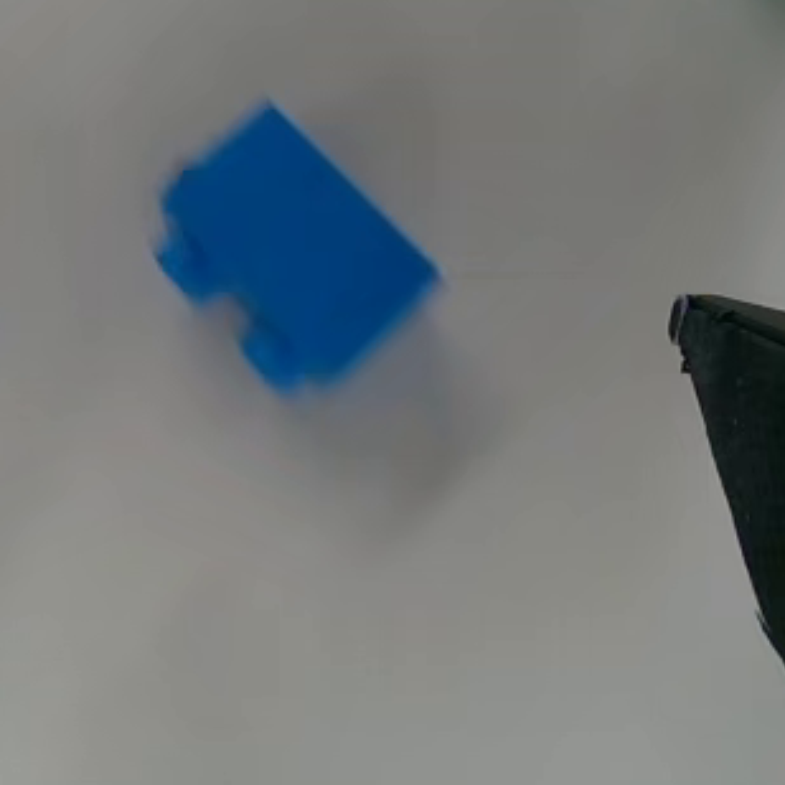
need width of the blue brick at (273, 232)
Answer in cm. 2.0cm
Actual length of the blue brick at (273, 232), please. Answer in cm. 3.1cm
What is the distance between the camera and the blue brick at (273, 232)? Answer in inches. 4.7in
